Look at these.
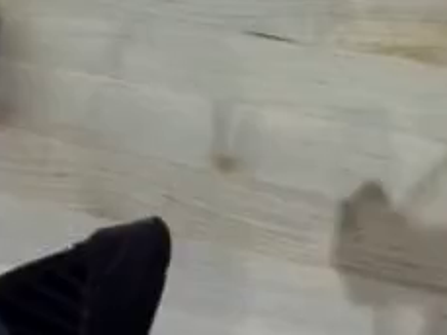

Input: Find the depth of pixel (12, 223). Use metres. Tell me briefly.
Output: 0.505 m from the camera.
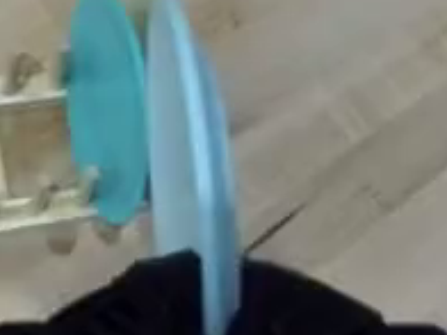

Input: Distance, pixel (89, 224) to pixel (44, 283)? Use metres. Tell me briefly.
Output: 0.041 m or so.
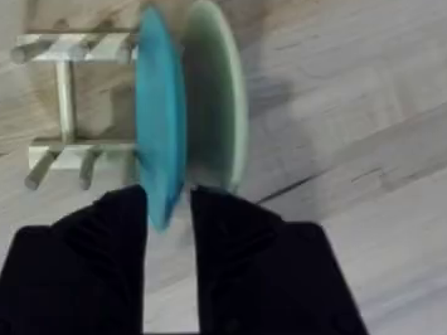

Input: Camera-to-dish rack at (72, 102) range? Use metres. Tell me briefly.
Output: Depth: 0.278 m.
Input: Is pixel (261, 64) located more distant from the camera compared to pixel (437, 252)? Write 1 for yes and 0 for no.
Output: 0
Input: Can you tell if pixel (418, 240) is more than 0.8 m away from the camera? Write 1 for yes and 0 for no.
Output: 0
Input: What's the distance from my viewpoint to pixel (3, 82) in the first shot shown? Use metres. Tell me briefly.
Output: Around 0.509 m.
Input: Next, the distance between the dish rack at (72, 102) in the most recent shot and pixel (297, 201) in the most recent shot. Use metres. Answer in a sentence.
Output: It's about 0.169 m.
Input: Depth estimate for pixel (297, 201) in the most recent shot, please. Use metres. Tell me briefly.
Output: Somewhere near 0.334 m.
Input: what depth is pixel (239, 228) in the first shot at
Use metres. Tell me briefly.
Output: About 0.455 m.
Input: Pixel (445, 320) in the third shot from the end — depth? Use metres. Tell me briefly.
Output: 0.413 m.
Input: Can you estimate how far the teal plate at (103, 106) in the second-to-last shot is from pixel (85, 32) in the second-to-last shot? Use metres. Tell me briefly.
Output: Close to 0.039 m.
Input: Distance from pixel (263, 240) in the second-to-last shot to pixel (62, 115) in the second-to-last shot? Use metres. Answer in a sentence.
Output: It's about 0.134 m.
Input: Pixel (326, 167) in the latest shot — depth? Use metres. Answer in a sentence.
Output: I'd estimate 0.330 m.
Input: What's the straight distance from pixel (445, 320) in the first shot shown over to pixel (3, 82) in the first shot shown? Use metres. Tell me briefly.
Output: Close to 0.331 m.
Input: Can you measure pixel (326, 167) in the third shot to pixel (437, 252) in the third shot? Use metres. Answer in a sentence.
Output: I get 0.114 m.
